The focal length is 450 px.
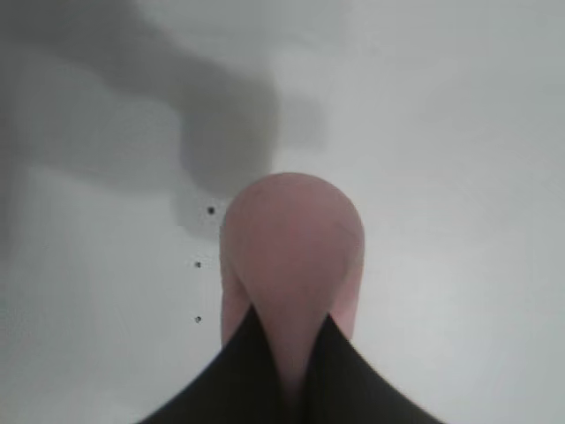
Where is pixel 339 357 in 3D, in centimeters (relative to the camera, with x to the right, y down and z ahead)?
(1.0, 2.9, 8.4)

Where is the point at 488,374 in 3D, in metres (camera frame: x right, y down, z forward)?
(0.143, 0.122, 0.322)

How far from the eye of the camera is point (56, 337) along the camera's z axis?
1.029ft

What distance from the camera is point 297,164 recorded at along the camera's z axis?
1.033ft

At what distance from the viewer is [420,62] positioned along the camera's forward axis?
31.5 cm

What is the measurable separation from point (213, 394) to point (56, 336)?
0.951 ft

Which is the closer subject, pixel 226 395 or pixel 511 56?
pixel 226 395

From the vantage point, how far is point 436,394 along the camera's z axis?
321mm

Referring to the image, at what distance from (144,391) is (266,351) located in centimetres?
26.9

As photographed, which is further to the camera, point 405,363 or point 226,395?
point 405,363

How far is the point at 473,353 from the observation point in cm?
32.2

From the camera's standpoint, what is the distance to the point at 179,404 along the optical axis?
68 millimetres

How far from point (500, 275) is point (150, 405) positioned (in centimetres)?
26.0

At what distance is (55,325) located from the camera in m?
0.314

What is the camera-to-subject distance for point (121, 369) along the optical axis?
1.035ft

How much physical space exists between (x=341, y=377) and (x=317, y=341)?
0.013 metres

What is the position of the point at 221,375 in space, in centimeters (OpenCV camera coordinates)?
(-1.1, 2.9, 7.7)

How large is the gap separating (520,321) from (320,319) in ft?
0.918

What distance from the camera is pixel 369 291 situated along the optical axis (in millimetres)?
319

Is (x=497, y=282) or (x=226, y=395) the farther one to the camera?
(x=497, y=282)

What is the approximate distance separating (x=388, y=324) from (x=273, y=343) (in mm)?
249
